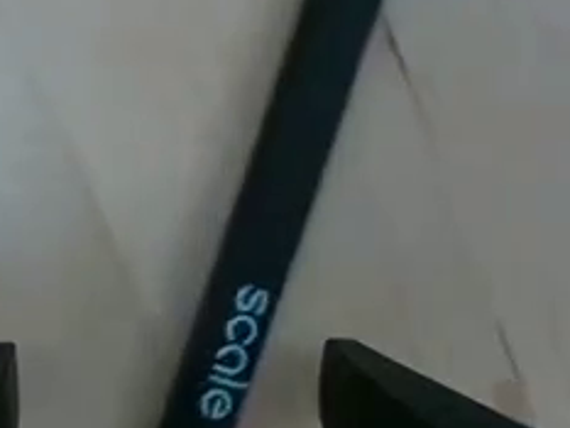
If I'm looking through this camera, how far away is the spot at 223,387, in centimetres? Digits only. 10.6
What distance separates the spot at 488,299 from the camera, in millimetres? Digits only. 121
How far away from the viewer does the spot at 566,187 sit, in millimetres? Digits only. 123
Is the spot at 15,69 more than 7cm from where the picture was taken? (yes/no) Yes.
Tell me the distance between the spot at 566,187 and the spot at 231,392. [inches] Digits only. 2.2
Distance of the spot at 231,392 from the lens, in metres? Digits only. 0.107
